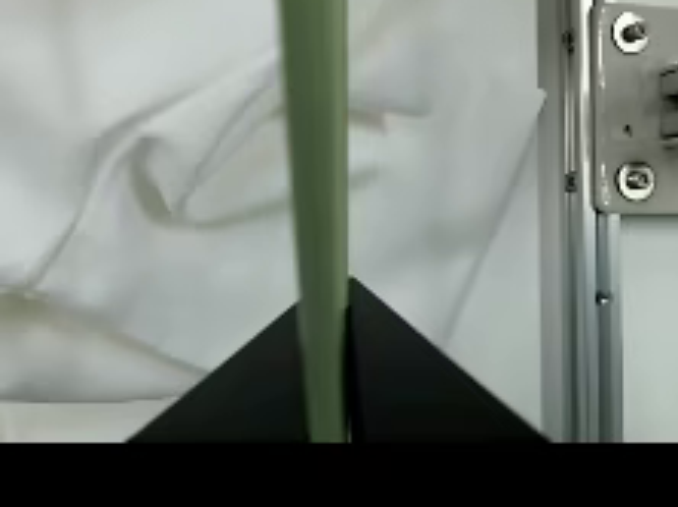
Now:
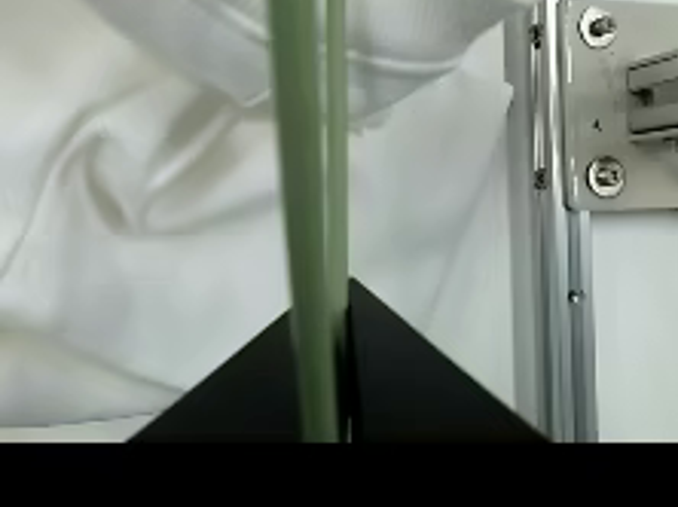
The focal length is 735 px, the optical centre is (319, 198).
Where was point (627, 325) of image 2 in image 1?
[657, 329]
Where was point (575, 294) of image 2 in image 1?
[603, 296]
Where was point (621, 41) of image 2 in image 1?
[655, 46]
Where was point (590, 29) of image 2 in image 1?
[624, 35]
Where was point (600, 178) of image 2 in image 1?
[630, 182]
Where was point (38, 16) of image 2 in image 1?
[89, 20]
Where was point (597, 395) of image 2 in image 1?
[624, 397]
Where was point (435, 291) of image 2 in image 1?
[463, 289]
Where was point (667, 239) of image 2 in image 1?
out of view
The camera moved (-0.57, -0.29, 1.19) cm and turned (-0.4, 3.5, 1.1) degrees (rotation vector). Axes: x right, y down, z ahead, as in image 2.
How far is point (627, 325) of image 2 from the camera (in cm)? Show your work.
Same point in image 1: (657, 329)
Lens distortion: small
Corrected for the turn = (657, 329) rotated by (0.4, -3.5, -1.1) degrees = (606, 315)
Disparity in x = 606 - 627 = -21 px
Pixels from centre = 606 - 319 = 287 px
Depth = (focal length · move right - pixels from centre · move ahead) / disparity = (735 · (-0.57) - 287 · 1.19) / (-21) = (-418.95 - 341.53) / (-21) = -760.48 / (-21) = 36.2 cm
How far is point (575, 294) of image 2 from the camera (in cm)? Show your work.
Same point in image 1: (603, 296)
Lens distortion: small
Corrected for the turn = (603, 296) rotated by (0.4, -3.5, -1.1) degrees = (554, 284)
Disparity in x = 554 - 575 = -21 px
Pixels from centre = 554 - 319 = 235 px
Depth = (focal length · move right - pixels from centre · move ahead) / disparity = (735 · (-0.57) - 235 · 1.19) / (-21) = (-418.95 - 279.65) / (-21) = -698.6 / (-21) = 33.3 cm
